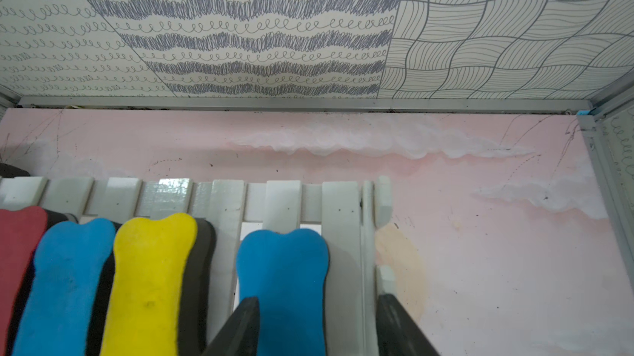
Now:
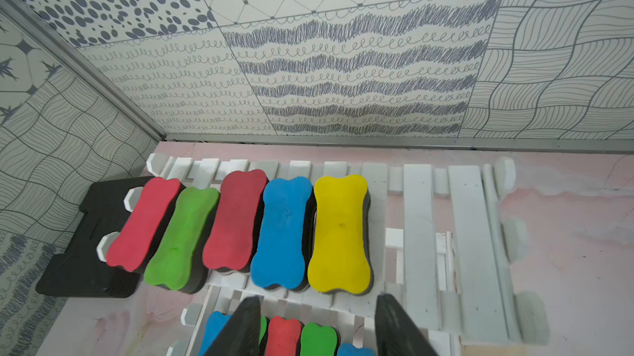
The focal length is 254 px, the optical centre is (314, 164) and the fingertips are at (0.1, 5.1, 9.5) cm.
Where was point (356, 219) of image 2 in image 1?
[172, 293]
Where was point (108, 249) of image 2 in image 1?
out of view
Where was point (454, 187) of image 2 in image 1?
[326, 213]
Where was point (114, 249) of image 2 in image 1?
out of view
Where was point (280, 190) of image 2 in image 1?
[64, 245]
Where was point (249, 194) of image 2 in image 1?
[13, 254]
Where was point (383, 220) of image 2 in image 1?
[233, 271]
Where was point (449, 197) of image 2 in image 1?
[321, 226]
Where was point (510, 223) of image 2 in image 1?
[379, 268]
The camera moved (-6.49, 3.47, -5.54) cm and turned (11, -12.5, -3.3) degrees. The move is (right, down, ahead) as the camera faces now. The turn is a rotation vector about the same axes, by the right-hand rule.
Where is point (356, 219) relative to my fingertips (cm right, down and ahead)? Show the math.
Same point in image 1: (172, 293)
Lens distortion: small
Corrected for the turn = (172, 293) rotated by (-11, 12.5, 3.3) degrees = (218, 337)
Shift in x = 218 − 356 = -138 px
Pixels from centre = 218 − 314 = -96 px
Depth = (focal length × move right − pixels from centre × move ahead) / shift = (254 × (-6.49) − (-96) × (-5.54)) / (-138) = (-1648.46 − 531.84) / (-138) = -2180.3 / (-138) = 15.8 cm
Right of the camera ≈ 2.6 cm
Down from the camera ≈ 3.2 cm
Offset = (right, down, depth) − fingertips = (2.6, 3.2, 15.8) − (0.1, 5.1, 9.5) = (2.5, -1.9, 6.3) cm
If I closed now, would that point be between the fingertips? no
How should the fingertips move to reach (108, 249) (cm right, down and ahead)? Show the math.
Same point in image 1: out of view, so can't triangulate
Depth by eye ≈ 20.5 cm
Right of the camera ≈ -16.7 cm
Down from the camera ≈ 6.4 cm
Offset = (right, down, depth) − fingertips = (-16.7, 6.4, 20.5) − (0.1, 5.1, 9.5) = (-16.8, 1.3, 11.0) cm
If I closed now, would that point be between the fingertips? no
